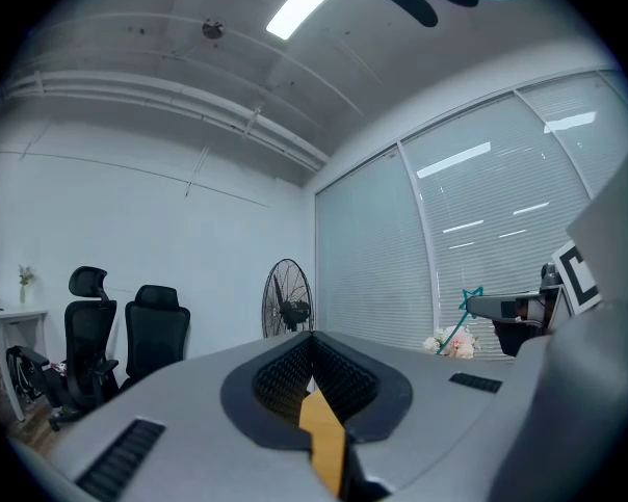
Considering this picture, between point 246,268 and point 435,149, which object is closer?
point 435,149

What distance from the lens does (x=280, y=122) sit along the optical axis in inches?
77.59

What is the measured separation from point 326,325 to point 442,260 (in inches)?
44.94

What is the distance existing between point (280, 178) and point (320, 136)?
980 mm

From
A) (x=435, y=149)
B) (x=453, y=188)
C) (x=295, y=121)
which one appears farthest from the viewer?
(x=295, y=121)

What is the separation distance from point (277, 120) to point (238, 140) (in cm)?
68.4

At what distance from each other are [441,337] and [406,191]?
3.609ft

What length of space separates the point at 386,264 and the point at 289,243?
115.4 cm

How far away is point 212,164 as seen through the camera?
1485 millimetres

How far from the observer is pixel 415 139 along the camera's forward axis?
1.023 m

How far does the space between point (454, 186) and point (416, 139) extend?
0.566m

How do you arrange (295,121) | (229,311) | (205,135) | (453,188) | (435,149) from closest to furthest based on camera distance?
(453,188) → (435,149) → (229,311) → (205,135) → (295,121)

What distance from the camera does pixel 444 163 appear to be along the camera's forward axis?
0.839 meters

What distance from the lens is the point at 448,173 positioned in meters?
0.818

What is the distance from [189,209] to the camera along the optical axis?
49.81 inches

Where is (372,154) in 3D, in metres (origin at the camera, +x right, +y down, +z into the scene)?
(0.562, -0.935, 1.325)

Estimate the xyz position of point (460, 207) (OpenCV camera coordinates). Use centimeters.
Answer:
(91.3, -27.8, 75.4)

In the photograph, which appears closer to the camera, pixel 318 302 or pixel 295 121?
pixel 318 302

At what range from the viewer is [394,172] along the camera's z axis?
1163 mm

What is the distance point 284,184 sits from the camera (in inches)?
81.20

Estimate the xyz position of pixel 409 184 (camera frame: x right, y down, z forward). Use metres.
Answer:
(0.730, -0.516, 1.050)

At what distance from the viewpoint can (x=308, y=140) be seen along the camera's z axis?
229.6 cm
